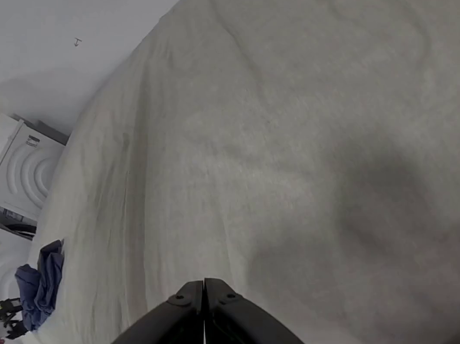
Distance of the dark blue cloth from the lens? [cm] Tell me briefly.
Looking through the camera, the dark blue cloth is about 39.7 cm away.
